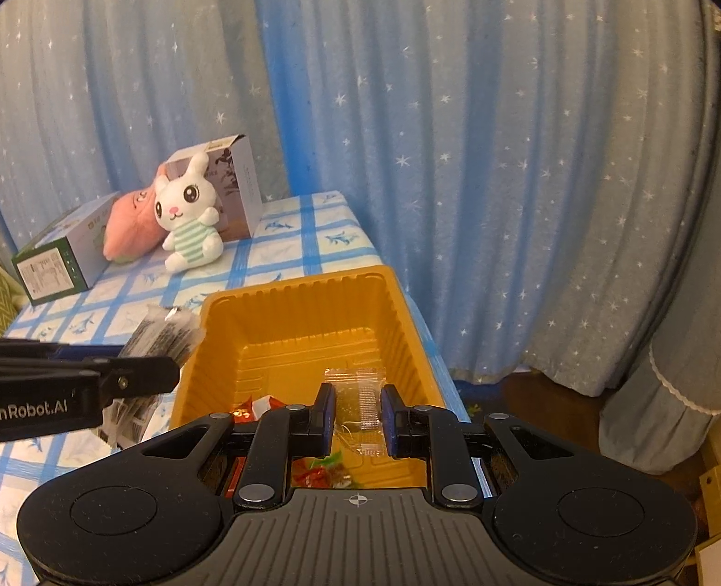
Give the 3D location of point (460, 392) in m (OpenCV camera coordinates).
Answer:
(0.367, 0.359, 1.195)

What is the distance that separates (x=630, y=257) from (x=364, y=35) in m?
0.91

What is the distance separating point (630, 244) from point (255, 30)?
110.9cm

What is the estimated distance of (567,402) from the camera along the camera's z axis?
110.4 cm

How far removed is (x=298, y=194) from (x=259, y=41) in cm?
39.4

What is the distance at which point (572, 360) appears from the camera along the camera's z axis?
107.7cm

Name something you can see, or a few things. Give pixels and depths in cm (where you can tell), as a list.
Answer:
- orange plastic tray (404, 313): 32.2 cm
- small transparent packet (359, 401)

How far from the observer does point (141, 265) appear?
1.970 ft

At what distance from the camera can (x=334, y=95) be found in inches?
26.81

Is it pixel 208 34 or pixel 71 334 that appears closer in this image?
pixel 71 334

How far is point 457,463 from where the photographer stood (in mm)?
65

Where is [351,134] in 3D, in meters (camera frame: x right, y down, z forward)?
(-0.019, -0.358, 0.727)

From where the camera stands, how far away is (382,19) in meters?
0.55

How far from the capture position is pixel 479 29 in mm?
536

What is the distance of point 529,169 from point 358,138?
41.5cm

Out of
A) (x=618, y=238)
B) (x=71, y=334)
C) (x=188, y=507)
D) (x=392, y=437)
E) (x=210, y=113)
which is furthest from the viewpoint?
(x=618, y=238)

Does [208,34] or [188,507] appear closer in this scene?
[188,507]

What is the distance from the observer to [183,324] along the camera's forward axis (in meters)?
0.17
